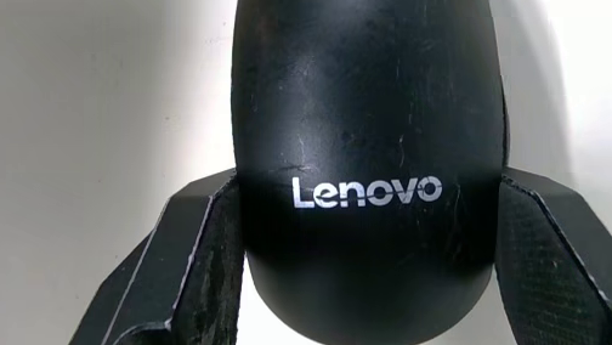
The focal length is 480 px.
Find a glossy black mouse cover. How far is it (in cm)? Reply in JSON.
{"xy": [367, 101], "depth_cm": 8.4}
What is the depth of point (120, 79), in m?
0.130
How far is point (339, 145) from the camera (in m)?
0.083
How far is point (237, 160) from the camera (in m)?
0.093
